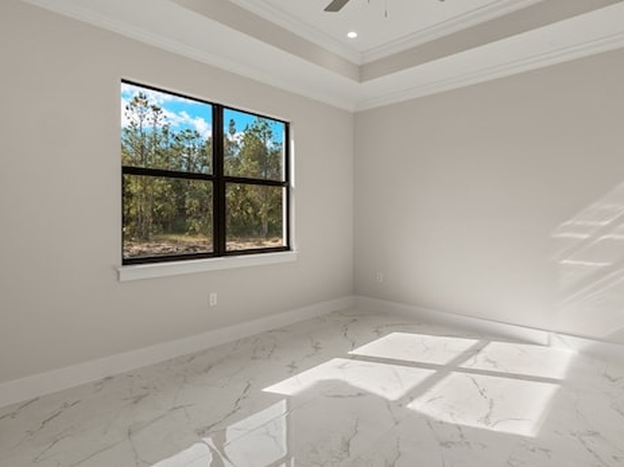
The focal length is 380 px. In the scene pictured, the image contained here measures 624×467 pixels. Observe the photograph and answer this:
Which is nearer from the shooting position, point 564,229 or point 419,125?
point 564,229

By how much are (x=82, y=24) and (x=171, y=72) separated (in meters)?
0.64

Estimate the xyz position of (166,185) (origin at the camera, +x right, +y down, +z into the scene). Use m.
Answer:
(-1.20, -0.41, 3.34)

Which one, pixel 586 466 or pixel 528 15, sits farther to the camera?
pixel 528 15

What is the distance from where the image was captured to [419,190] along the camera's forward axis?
13.7 ft

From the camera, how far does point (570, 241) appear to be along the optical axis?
3104mm

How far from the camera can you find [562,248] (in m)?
3.16

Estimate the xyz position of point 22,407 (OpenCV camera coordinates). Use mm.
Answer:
(-1763, 1064, 2575)

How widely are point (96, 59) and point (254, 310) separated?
2.45m

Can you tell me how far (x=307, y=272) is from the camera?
4.37 meters

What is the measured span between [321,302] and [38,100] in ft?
10.3

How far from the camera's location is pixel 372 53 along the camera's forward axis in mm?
3802

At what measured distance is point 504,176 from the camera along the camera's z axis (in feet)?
11.5

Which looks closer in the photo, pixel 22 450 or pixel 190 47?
pixel 22 450

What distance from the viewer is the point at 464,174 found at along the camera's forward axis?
150 inches

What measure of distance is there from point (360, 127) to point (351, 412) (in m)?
3.44

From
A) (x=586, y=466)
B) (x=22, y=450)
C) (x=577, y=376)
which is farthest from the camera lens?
(x=577, y=376)

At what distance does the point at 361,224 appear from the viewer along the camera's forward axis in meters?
4.77

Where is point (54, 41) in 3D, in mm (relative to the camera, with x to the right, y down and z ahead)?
(-1697, -1288, 2690)

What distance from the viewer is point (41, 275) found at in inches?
106

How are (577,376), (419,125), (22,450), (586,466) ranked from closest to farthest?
(586,466) → (22,450) → (577,376) → (419,125)

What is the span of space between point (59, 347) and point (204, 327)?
3.44 ft

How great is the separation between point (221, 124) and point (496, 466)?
3.31 m
